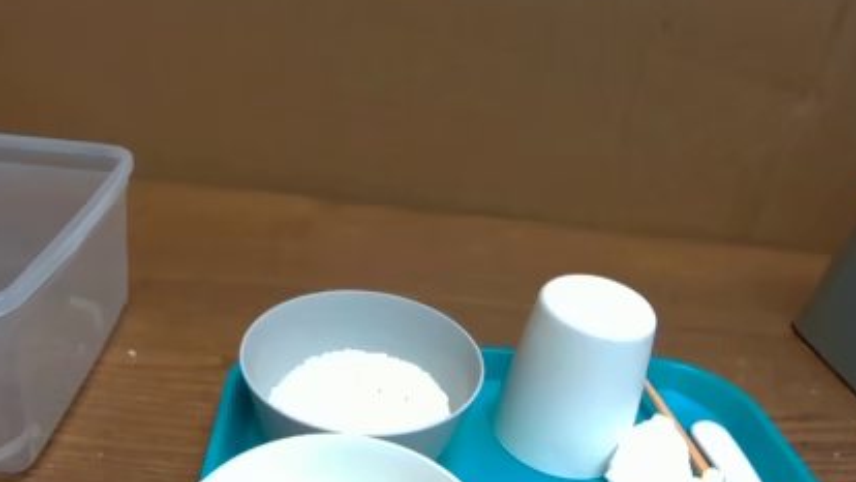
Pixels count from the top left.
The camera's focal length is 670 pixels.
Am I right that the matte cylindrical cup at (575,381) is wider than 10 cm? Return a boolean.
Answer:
False
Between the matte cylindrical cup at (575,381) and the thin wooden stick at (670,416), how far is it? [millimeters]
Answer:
76 mm.
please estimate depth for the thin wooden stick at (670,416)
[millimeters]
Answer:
353 mm.
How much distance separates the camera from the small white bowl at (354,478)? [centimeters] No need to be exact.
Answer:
28 cm.
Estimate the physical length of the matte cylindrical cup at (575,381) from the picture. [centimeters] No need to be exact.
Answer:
10 cm.
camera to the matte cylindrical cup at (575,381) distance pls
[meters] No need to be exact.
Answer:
0.32 m.
